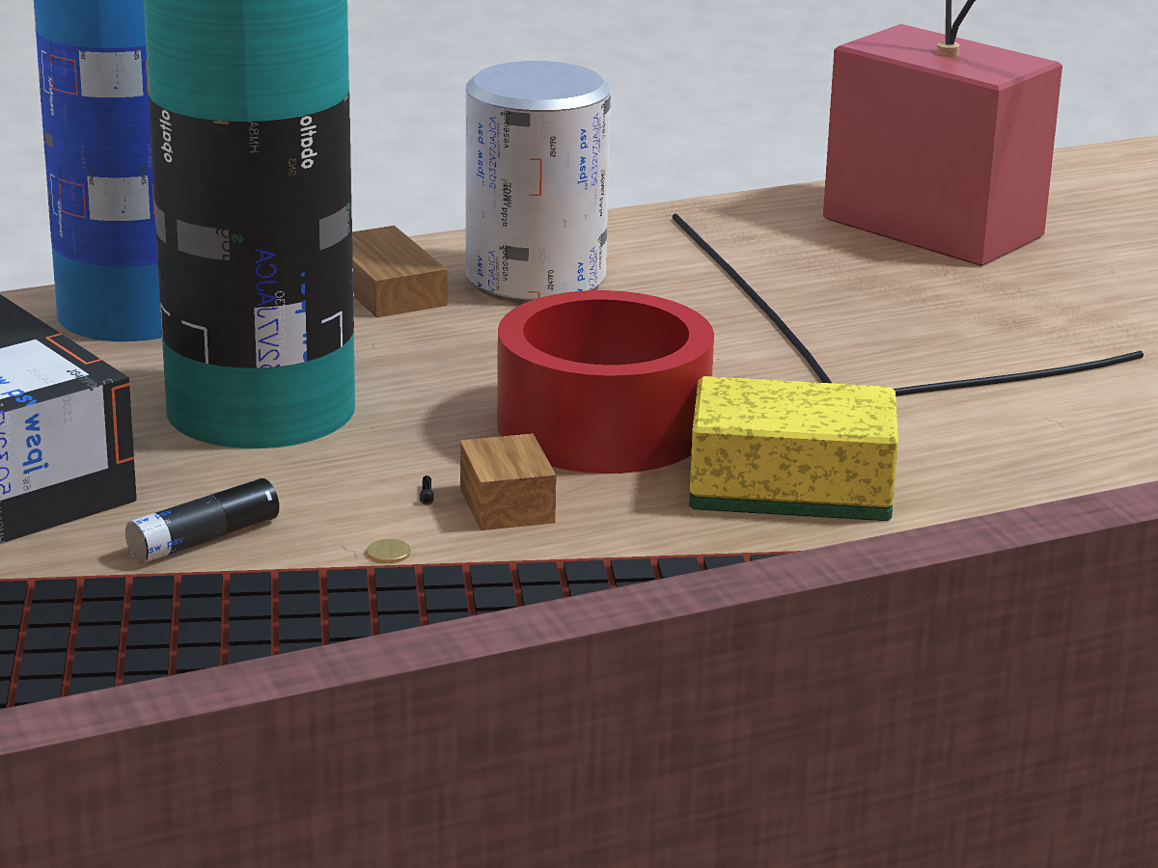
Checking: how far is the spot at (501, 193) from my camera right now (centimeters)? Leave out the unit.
127.1
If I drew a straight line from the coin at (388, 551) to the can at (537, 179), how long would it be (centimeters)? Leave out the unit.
28.6
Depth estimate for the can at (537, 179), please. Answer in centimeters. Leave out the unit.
126.3
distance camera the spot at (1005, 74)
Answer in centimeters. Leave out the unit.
133.2
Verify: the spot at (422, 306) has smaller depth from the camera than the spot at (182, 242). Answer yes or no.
No
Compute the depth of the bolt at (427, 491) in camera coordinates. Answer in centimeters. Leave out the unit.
108.7
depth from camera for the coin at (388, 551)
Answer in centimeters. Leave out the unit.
104.6
